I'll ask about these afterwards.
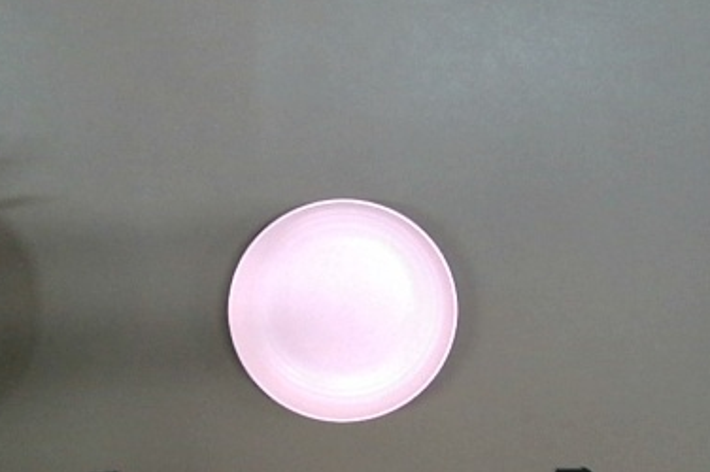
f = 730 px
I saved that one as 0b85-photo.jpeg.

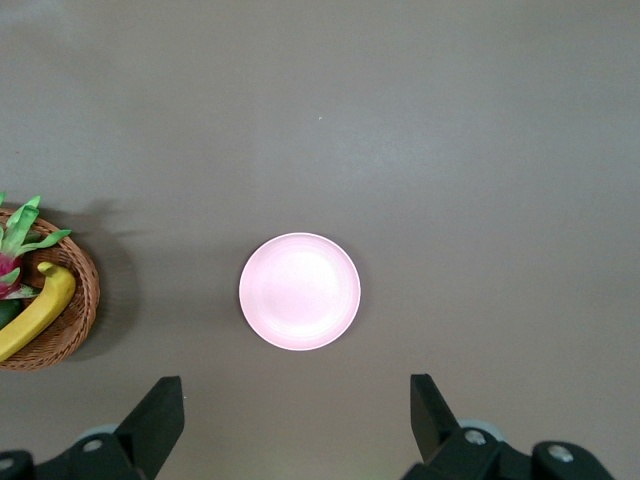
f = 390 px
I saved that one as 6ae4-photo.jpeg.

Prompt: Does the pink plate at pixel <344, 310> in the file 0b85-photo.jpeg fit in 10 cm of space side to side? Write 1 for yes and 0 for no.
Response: 0

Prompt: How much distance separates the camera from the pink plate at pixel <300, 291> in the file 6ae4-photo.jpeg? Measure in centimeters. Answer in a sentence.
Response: I'd say 64.6 cm.

